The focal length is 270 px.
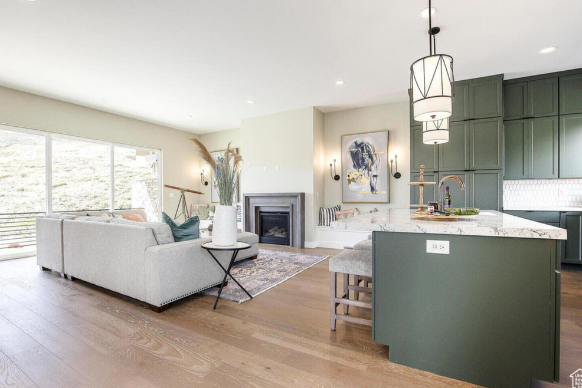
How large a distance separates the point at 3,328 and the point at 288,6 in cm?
359

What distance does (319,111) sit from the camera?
5622 mm

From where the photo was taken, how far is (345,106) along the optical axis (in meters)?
5.39

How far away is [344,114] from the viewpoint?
568 centimetres

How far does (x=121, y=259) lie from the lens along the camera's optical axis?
8.80ft

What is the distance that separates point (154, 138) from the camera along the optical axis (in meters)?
6.63

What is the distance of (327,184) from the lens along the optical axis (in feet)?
19.0

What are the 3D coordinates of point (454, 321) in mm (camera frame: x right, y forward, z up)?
(924, 1516, -716)

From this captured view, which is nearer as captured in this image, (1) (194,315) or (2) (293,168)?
(1) (194,315)

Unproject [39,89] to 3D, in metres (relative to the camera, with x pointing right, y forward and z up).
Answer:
(-4.08, 4.41, 1.69)

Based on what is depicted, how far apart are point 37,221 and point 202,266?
2.88 m

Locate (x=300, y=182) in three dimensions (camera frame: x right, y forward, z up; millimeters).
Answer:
(201, 5470, 235)

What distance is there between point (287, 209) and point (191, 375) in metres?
4.07

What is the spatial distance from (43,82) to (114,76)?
124 centimetres

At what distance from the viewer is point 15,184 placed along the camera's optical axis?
14.9 ft

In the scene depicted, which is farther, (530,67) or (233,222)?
(530,67)

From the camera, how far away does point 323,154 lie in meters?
5.82

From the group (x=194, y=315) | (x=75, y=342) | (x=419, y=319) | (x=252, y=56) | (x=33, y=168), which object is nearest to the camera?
(x=419, y=319)

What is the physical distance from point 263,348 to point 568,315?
264 cm

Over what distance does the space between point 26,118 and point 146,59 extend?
2.90 metres

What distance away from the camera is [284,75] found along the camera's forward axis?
12.7ft

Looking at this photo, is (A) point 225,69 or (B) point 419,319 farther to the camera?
(A) point 225,69

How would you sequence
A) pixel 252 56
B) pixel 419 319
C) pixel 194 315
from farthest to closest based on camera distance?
pixel 252 56 > pixel 194 315 > pixel 419 319
